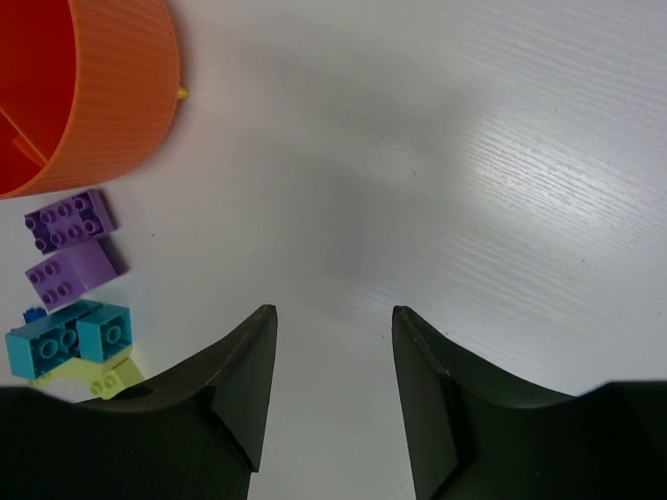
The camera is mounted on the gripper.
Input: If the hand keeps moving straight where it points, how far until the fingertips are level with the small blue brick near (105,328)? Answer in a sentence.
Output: Looking down the gripper's axis, the fingertips are behind the small blue brick near (105,328) by 3.0 in.
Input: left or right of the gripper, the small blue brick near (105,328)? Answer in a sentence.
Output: To center on the small blue brick near (105,328), the arm must translate left.
